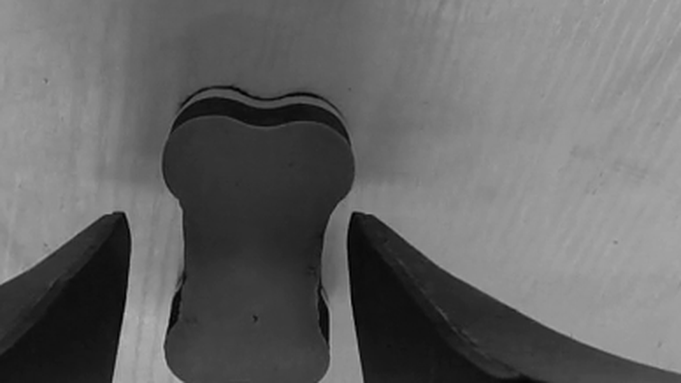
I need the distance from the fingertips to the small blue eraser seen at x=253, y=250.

0.5 centimetres

